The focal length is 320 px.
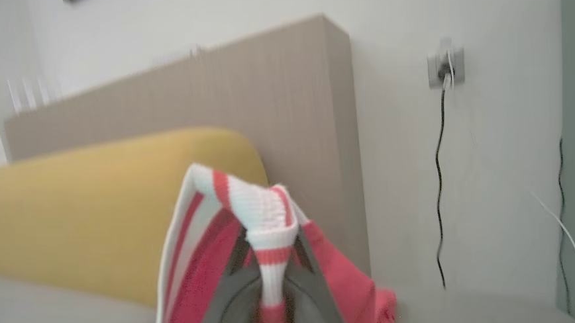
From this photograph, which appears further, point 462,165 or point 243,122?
point 462,165

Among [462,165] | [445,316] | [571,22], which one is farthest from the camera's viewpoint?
[462,165]

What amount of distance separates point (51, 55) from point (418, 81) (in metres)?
1.618

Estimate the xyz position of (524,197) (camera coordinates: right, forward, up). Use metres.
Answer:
(0.704, 0.975, -0.108)

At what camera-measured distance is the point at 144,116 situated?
40.01 inches

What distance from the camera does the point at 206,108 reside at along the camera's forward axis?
92.3 cm

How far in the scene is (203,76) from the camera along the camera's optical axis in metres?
0.912

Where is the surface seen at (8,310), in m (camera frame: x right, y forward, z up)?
(-0.465, 0.476, -0.245)

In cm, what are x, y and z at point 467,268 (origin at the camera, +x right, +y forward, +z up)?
(58.8, 104.7, -35.0)

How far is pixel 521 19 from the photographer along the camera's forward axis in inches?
36.50

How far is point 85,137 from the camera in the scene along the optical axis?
1.133 metres

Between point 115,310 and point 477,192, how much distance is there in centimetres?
102.9

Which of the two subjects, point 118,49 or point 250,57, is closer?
point 250,57

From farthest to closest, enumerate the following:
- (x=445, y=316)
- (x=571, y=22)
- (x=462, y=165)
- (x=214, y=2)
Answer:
1. (x=214, y=2)
2. (x=462, y=165)
3. (x=571, y=22)
4. (x=445, y=316)

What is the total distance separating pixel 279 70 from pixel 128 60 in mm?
857

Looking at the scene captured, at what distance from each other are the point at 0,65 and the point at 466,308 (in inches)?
74.09

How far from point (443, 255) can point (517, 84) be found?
0.554 meters

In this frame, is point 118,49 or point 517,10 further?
point 118,49

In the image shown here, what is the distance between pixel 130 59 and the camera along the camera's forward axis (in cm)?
135.7

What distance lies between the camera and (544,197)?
956mm

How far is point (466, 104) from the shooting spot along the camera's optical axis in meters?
1.002

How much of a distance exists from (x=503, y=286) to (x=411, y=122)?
23.57 inches

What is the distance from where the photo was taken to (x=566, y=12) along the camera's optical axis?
0.872m
